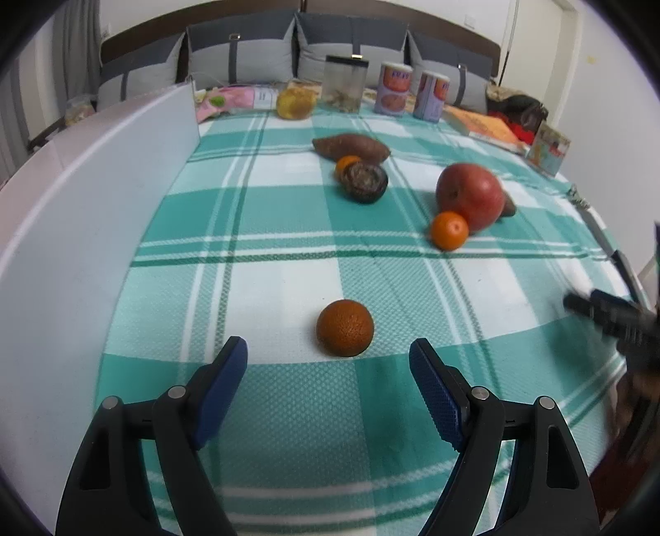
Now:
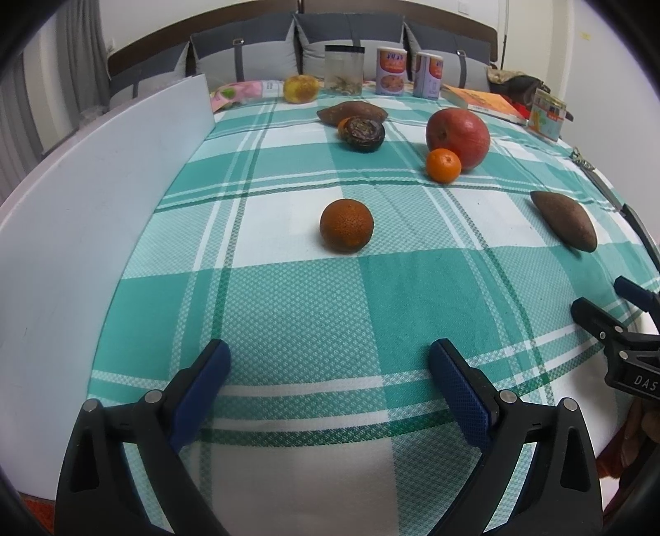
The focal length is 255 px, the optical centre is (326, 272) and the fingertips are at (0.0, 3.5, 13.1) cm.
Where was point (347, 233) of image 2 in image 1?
[346, 344]
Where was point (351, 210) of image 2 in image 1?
[351, 319]
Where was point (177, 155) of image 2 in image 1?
[157, 185]
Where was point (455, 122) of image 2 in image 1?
[471, 184]
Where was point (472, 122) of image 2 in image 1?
[488, 182]
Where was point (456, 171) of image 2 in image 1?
[462, 239]
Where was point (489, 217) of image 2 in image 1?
[488, 298]
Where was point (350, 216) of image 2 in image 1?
[350, 324]
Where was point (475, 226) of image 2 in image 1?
[473, 313]
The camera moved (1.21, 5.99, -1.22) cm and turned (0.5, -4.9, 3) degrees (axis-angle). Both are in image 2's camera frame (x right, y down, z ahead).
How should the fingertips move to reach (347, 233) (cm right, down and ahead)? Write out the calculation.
Match in image 1: (346, 344)
Lens distortion: small
Corrected for the turn = (346, 344) rotated by (-0.5, 4.9, -3) degrees = (372, 345)
Disparity in y = 345 − 233 = 112 px
Pixels from centre = 345 − 272 = 73 px
Depth = (focal length × move down − pixels from centre × move ahead) / disparity = (255 × 5.99 − 73 × (-1.22)) / 112 = (1527.45 − (-89.06)) / 112 = 1616.51 / 112 = 14.4 cm
Right of the camera = (x − centre x) × depth / focal length = (347 − 326) × 14.4 / 255 = 1.2 cm
Down from the camera = (y − centre y) × depth / focal length = (233 − 272) × 14.4 / 255 = -2.2 cm
Offset = (right, down, depth) − fingertips = (1.2, -2.2, 14.4) − (0.0, 3.5, 13.1) = (1.2, -5.7, 1.3) cm
Would the fingertips close on that exact spot? no
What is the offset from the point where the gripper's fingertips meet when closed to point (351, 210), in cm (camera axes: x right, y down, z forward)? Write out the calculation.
Match in image 1: (351, 319)
Lens distortion: small
Corrected for the turn = (351, 319) rotated by (-0.5, 4.9, -3) degrees = (376, 320)
Disparity in y = 320 − 210 = 110 px
Pixels from centre = 320 − 272 = 48 px
Depth = (focal length × move down − pixels from centre × move ahead) / disparity = (255 × 5.99 − 48 × (-1.22)) / 110 = (1527.45 − (-58.56)) / 110 = 1586.01 / 110 = 14.4 cm
Right of the camera = (x − centre x) × depth / focal length = (351 − 326) × 14.4 / 255 = 1.4 cm
Down from the camera = (y − centre y) × depth / focal length = (210 − 272) × 14.4 / 255 = -3.5 cm
Offset = (right, down, depth) − fingertips = (1.4, -3.5, 14.4) − (0.0, 3.5, 13.1) = (1.4, -7.0, 1.3) cm
Would the fingertips close on that exact spot? no
